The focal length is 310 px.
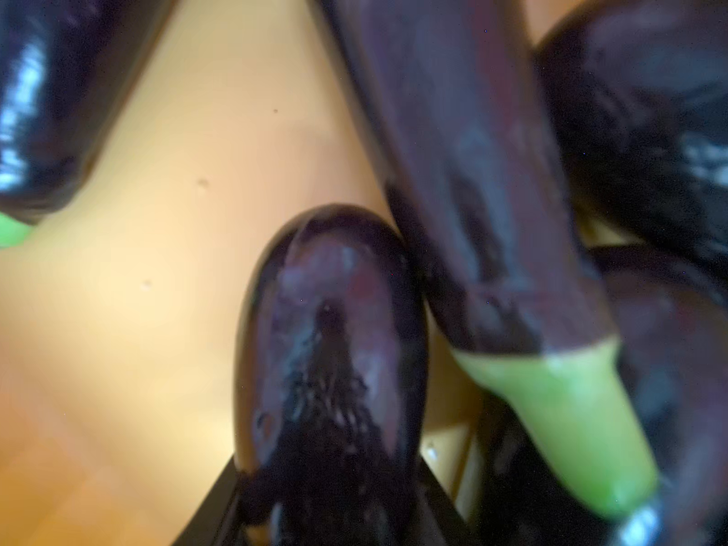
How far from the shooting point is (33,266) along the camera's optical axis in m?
0.094

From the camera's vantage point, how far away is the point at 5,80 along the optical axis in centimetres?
6.4

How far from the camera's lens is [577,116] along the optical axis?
0.070 metres

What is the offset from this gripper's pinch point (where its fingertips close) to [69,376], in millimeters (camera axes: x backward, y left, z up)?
(-5, 97, 15)

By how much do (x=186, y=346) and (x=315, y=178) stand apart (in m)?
0.069

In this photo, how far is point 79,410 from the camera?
0.102 m

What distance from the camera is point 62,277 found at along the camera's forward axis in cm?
9.5

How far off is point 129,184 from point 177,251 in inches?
1.00

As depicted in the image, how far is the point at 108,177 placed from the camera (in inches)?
3.58

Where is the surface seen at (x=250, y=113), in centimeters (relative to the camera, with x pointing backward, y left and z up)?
(-8.9, 3.5, 4.5)

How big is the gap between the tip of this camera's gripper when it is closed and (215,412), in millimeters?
44

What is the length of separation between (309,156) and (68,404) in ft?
0.402

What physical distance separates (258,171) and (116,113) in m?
0.048

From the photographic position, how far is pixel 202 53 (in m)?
0.087

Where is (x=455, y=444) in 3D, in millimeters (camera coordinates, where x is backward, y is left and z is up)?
(-104, -29, -52)

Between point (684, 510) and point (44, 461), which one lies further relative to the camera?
point (44, 461)

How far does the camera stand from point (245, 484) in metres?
0.059

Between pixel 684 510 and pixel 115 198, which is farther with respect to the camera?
pixel 115 198

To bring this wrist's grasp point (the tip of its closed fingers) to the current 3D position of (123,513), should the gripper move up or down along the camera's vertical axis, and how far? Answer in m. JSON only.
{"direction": "down", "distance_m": 0.034}

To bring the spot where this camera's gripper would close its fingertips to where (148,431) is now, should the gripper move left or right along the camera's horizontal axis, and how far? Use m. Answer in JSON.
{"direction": "left", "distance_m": 0.069}

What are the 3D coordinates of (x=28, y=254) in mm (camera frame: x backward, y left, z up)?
(-93, 117, 6)

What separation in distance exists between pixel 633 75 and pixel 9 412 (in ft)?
0.650

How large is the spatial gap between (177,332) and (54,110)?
67 mm

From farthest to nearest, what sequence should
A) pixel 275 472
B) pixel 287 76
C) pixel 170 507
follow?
pixel 170 507 → pixel 287 76 → pixel 275 472

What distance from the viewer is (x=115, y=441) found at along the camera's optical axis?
104 mm

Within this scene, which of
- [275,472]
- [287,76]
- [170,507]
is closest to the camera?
[275,472]

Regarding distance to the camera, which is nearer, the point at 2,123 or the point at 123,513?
the point at 2,123
